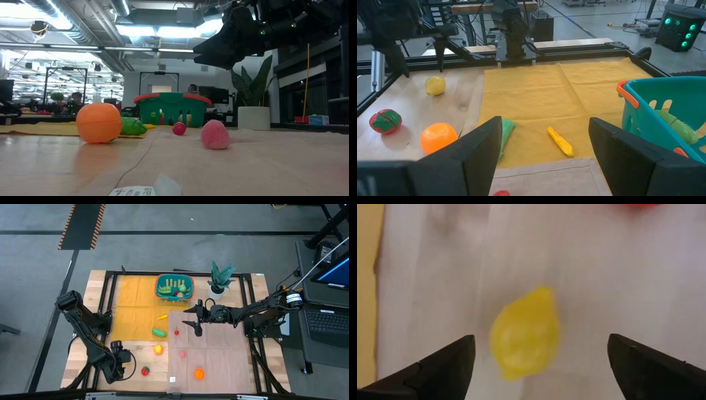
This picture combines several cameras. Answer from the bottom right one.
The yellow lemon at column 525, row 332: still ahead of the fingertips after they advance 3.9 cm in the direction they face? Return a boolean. false
